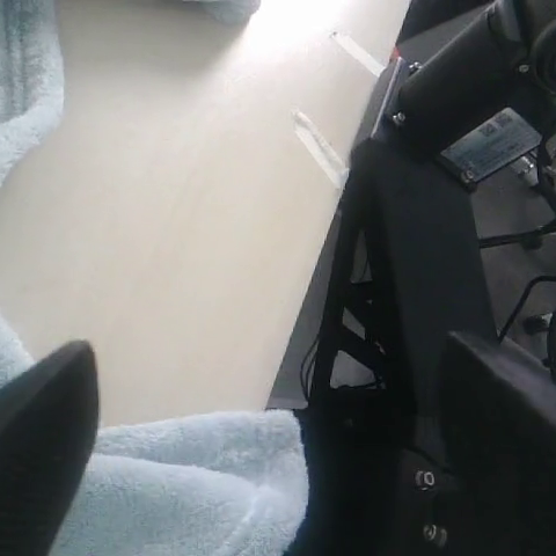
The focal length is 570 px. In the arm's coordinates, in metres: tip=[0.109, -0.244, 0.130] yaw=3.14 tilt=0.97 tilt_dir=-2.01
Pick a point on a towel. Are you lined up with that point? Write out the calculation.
Towel: pixel (180, 488)
Going straight down, the gripper lands at: (69, 479)
Offset right in the picture: about 0.035 m
Offset up in the picture: about -0.005 m
Picture right, in the arm's axes = (cos(yaw), sin(yaw)) = (cos(3.14), sin(3.14)) = (-1.000, 0.002)
Picture up, in the arm's axes = (-sin(yaw), cos(yaw)) = (-0.002, -1.000)
Move = offset right * picture right + offset up * picture up = 0.035 * (-1.000, 0.002) + (-0.005) * (-0.002, -1.000) = (-0.035, 0.005) m
Target = tip + move = (0.109, -0.244) + (-0.035, 0.005) = (0.074, -0.239) m
Length of the move = sqrt((-0.035)^2 + 0.005^2) = 0.035 m
Lined up (within 0.02 m)? 0.035 >= 0.02, so no
